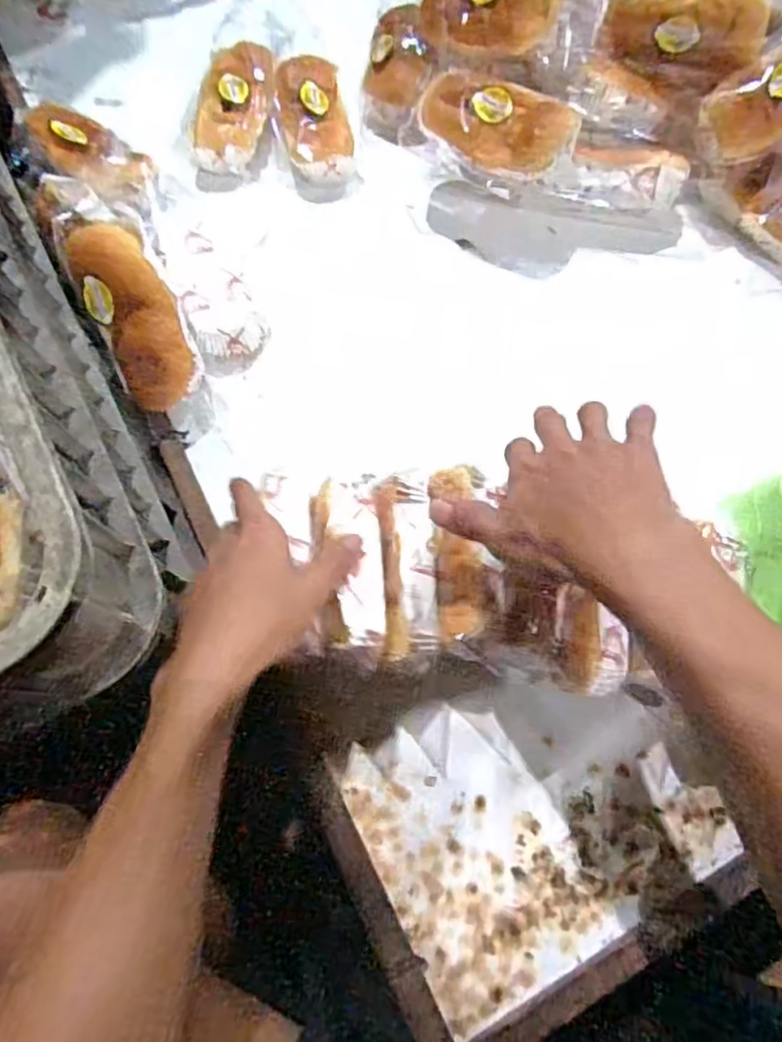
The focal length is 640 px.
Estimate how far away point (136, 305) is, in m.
0.475
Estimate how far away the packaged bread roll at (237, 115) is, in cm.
62.0
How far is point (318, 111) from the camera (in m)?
0.606
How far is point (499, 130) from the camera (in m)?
0.522
